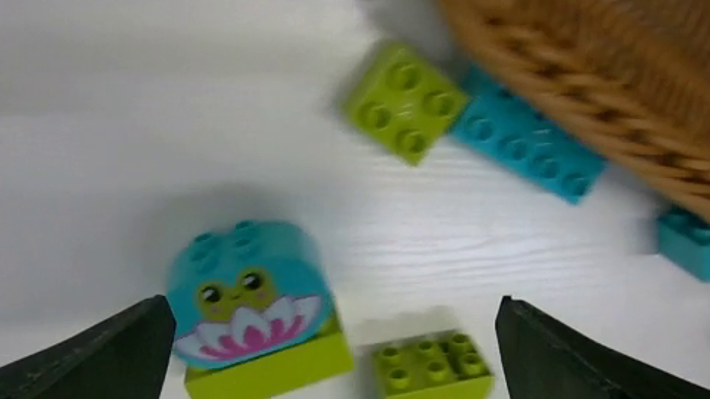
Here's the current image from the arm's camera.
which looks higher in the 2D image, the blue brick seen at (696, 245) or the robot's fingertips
The blue brick seen at (696, 245).

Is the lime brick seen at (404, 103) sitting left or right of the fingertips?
Right.

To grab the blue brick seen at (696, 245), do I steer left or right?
Right.

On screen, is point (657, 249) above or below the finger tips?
Above.

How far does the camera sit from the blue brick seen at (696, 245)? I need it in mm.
237 millimeters.

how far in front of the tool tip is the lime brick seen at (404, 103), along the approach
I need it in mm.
82 millimeters.

